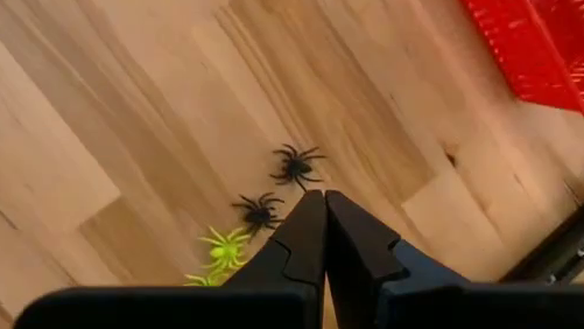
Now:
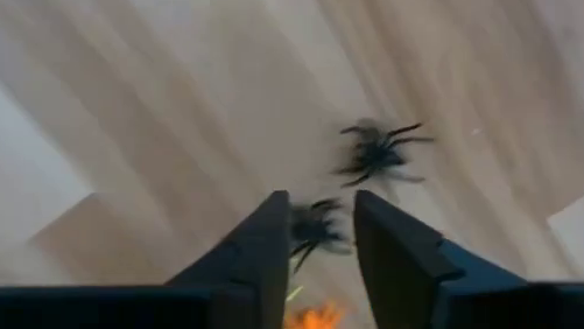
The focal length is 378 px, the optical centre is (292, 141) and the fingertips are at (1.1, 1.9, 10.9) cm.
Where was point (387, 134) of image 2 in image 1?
[301, 154]
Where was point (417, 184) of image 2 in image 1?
[319, 183]
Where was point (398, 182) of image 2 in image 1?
[308, 182]
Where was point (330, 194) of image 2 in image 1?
[269, 190]
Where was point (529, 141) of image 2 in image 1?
[382, 157]
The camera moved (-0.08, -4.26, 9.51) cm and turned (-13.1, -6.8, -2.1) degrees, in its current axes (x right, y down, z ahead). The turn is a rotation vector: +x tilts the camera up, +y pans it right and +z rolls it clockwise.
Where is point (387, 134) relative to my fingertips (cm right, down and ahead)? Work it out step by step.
Same point in image 1: (301, 154)
Lens distortion: small
With the camera's turn undone = (301, 154) rotated by (13.1, 6.8, 2.1) degrees = (348, 67)
Disparity in y = 67 - 134 = -67 px
Pixels from centre = 67 - 141 = -74 px
Depth = (focal length · move down - pixels from centre · move ahead) / disparity = (378 · (-4.26) - (-74) · 9.51) / (-67) = (-1610.28 - (-703.74)) / (-67) = -906.54 / (-67) = 13.5 cm
Right of the camera = (x - centre x) · depth / focal length = (387 - 292) · 13.5 / 378 = 3.4 cm
Down from the camera = (y - centre y) · depth / focal length = (134 - 141) · 13.5 / 378 = -0.2 cm
From the fingertips = (right, down, depth) - fingertips = (3.4, -0.2, 13.5) - (1.1, 1.9, 10.9) = (2.3, -2.1, 2.6) cm
Between the fingers? no
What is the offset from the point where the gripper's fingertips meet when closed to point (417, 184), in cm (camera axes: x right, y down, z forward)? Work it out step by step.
Same point in image 1: (319, 183)
Lens distortion: small
With the camera's turn undone = (319, 183) rotated by (13.1, 6.8, 2.1) degrees = (365, 98)
Disparity in y = 98 - 184 = -86 px
Pixels from centre = 98 - 141 = -43 px
Depth = (focal length · move down - pixels from centre · move ahead) / disparity = (378 · (-4.26) - (-43) · 9.51) / (-86) = (-1610.28 - (-408.93)) / (-86) = -1201.35 / (-86) = 14.0 cm
Right of the camera = (x - centre x) · depth / focal length = (417 - 292) · 14.0 / 378 = 4.6 cm
Down from the camera = (y - centre y) · depth / focal length = (184 - 141) · 14.0 / 378 = 1.6 cm
From the fingertips = (right, down, depth) - fingertips = (4.6, 1.6, 14.0) - (1.1, 1.9, 10.9) = (3.5, -0.3, 3.1) cm
Between the fingers? no
